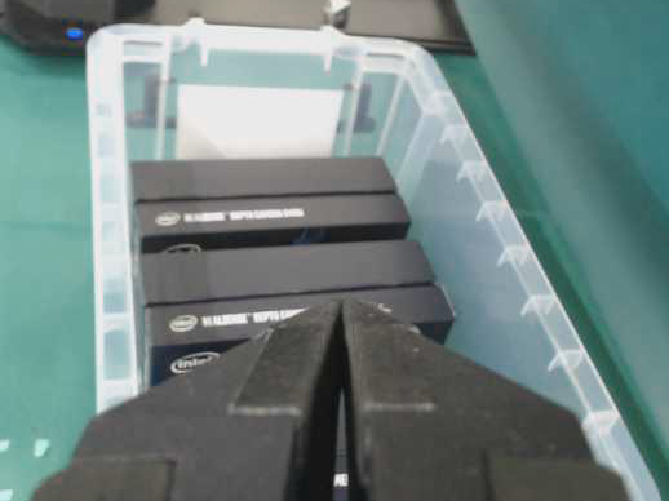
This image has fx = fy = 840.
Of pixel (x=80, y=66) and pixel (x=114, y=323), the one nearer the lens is pixel (x=114, y=323).
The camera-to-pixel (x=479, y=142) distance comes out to 70.4 centimeters.
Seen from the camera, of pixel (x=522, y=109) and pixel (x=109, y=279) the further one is pixel (x=522, y=109).
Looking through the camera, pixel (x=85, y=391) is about 46.5 centimeters away.
